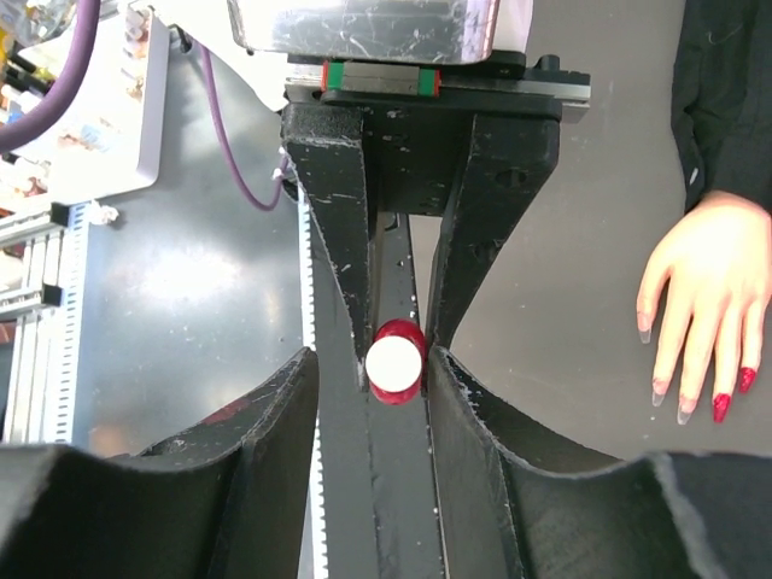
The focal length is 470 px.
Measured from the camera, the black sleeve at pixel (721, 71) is 40.0 cm away.
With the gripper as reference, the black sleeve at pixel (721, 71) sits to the right.
